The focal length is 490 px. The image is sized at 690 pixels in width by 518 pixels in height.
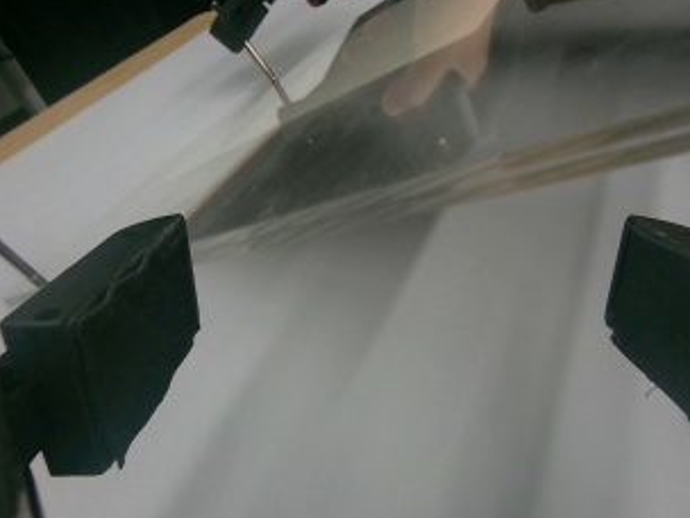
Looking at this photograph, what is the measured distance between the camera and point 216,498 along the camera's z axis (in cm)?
15.9

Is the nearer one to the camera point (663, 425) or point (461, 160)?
point (663, 425)

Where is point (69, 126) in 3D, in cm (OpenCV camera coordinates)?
(-22.0, -10.6, 40.2)

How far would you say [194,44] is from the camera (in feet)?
1.65

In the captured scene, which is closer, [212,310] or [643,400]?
[643,400]

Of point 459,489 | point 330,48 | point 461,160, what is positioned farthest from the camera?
point 330,48

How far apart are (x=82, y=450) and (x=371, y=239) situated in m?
0.17

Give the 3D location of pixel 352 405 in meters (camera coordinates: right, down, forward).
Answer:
(0.003, 0.052, 0.174)

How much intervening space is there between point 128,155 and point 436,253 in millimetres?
237

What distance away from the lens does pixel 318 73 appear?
1.274ft

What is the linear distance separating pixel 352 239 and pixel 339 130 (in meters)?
0.11

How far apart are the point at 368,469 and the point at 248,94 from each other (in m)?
0.31

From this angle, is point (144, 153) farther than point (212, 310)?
Yes

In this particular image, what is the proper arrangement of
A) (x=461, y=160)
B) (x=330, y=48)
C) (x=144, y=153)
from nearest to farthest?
(x=461, y=160)
(x=144, y=153)
(x=330, y=48)

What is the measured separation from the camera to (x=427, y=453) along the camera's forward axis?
0.16m

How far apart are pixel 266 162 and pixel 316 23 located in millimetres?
242

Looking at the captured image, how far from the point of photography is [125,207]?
0.29 metres

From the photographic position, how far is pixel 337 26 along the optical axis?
463mm

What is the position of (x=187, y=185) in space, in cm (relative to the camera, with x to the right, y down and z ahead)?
(-9.5, -4.5, 30.1)

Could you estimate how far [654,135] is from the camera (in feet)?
0.83

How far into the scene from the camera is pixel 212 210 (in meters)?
0.28

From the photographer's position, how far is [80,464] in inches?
2.82

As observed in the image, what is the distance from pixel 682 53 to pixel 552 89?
3.74 inches
